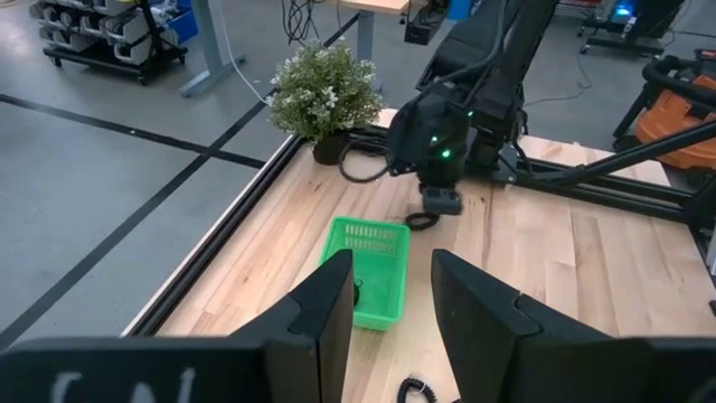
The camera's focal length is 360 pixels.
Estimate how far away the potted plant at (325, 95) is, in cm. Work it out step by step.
Real size ≈ 16.3 cm
Opposite edges: (285, 61), (360, 125)
Apparent size = √((360 − 285)² + (125 − 61)²) = 99 px
Distance = focal length × real size / apparent size = 360 × 16.3 / 99 = 59.3 cm
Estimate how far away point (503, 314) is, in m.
0.07
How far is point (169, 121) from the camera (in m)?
2.36
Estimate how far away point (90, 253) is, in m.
1.58
